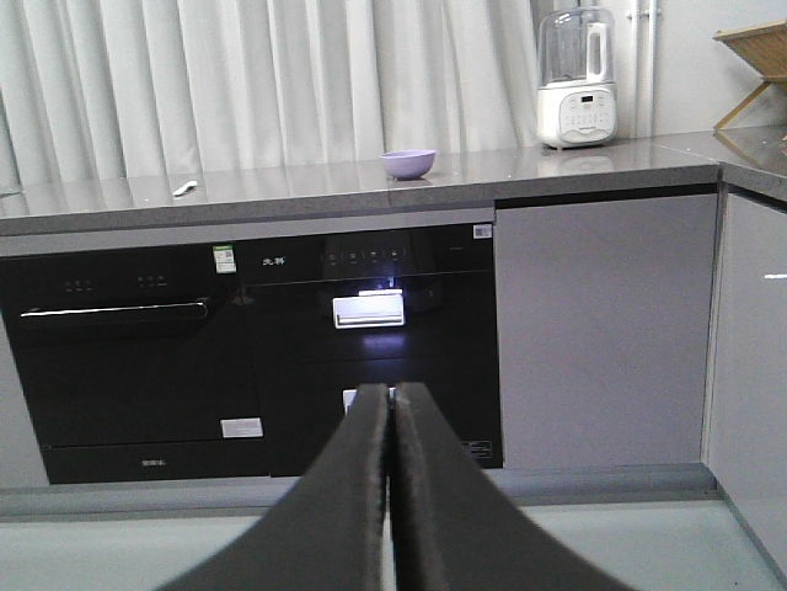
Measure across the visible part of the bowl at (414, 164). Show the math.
Actual size ~ 11.0 cm
Endpoints: (384, 166), (432, 163)
Apparent size = sqrt((432 - 384)**2 + (166 - 163)**2) = 48 px
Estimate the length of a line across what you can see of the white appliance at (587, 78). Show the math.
Actual size ~ 20.9 cm
Endpoints: (541, 78), (612, 78)
Apparent size = 612 - 541 = 71 px
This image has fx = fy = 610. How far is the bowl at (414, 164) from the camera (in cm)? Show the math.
Distance from the camera = focal length * actual size / apparent size = 610 * 11.0 / 48 = 139.8 cm
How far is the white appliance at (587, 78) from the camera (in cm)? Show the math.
Distance from the camera = focal length * actual size / apparent size = 610 * 20.9 / 71 = 179.6 cm
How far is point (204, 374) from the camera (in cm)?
148.6
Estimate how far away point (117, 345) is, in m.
1.47
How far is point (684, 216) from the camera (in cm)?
128.1
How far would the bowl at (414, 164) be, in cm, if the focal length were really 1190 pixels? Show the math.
Distance from the camera = focal length * actual size / apparent size = 1190 * 11.0 / 48 = 272.7 cm
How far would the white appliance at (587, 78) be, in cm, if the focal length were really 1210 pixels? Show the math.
Distance from the camera = focal length * actual size / apparent size = 1210 * 20.9 / 71 = 356.2 cm
